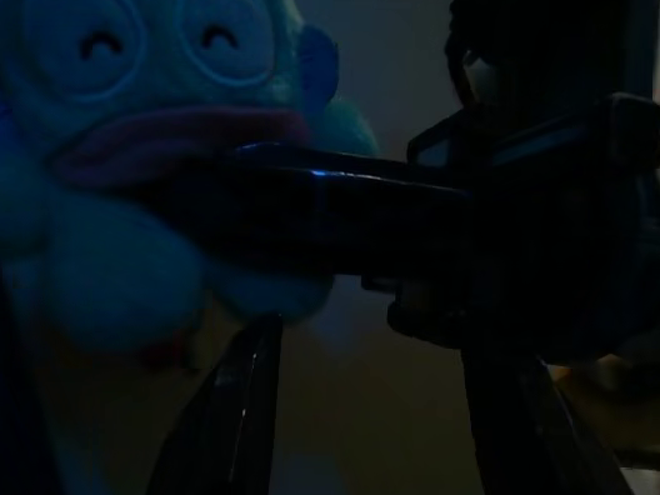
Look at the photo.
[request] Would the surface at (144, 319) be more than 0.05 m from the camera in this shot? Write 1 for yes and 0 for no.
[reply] 1
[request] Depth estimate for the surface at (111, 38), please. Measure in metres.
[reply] ~0.105 m.
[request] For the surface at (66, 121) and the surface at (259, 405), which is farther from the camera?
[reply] The surface at (66, 121).
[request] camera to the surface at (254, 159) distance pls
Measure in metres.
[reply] ~0.112 m.
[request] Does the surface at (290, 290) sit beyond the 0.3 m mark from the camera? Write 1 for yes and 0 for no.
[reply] 0
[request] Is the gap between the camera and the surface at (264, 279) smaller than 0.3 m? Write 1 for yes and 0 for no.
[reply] 1
